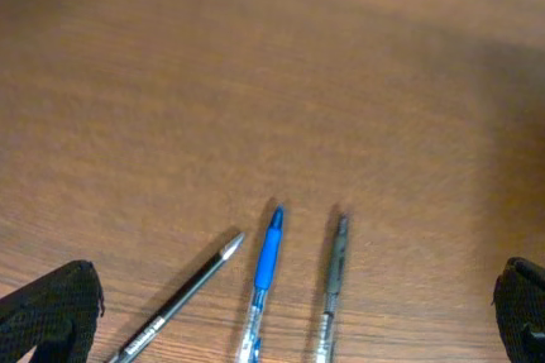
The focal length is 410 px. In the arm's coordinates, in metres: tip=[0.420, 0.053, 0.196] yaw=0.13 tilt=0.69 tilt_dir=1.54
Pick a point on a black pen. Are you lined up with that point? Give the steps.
Black pen: at (200, 276)
Going straight down, the gripper lands at: (263, 247)
Error right in the picture ≈ -0.042 m
Error up in the picture ≈ -0.019 m
Picture right, in the arm's axes = (cos(yaw), sin(yaw)) = (cos(0.13), sin(0.13)) = (0.992, 0.130)
Picture up, in the arm's axes = (-sin(yaw), cos(yaw)) = (-0.130, 0.992)
Move = error right · picture right + error up · picture up = -0.042 · (0.992, 0.130) + (-0.019) · (-0.130, 0.992) = (-0.039, -0.024) m
Target = tip + move = (0.420, 0.053) + (-0.039, -0.024) = (0.381, 0.029) m
Distance to move = √((-0.039)² + (-0.024)²) = 0.046 m
Lined up (within 0.02 m)? 0.046 ≥ 0.02, so no
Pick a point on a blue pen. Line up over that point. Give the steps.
Blue pen: at (262, 281)
Going straight down, the gripper lands at: (263, 247)
Error right in the picture ≈ 0.000 m
Error up in the picture ≈ -0.022 m
Picture right, in the arm's axes = (cos(yaw), sin(yaw)) = (cos(0.13), sin(0.13)) = (0.992, 0.130)
Picture up, in the arm's axes = (-sin(yaw), cos(yaw)) = (-0.130, 0.992)
Move = error right · picture right + error up · picture up = 0.000 · (0.992, 0.130) + (-0.022) · (-0.130, 0.992) = (0.003, -0.022) m
Target = tip + move = (0.420, 0.053) + (0.003, -0.022) = (0.423, 0.031) m
Distance to move = √(0.003² + (-0.022)²) = 0.022 m
Lined up already (within 0.02 m)? 0.022 ≥ 0.02, so no
